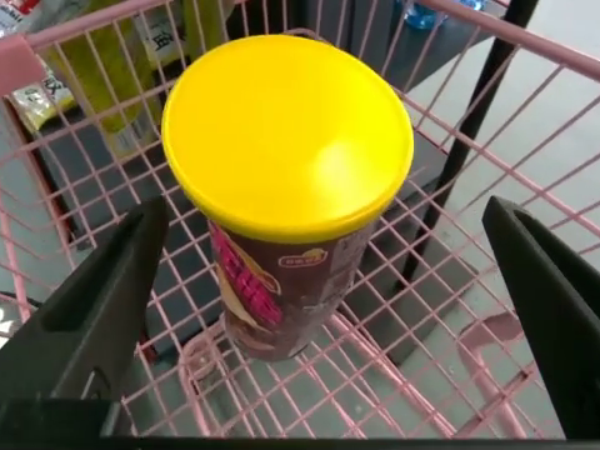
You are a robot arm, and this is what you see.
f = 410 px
The yellow lid at x=286, y=125 has a depth from the camera of 12.2 centimeters.
The width across the yellow lid at x=286, y=125 works out to 7.5 centimeters.
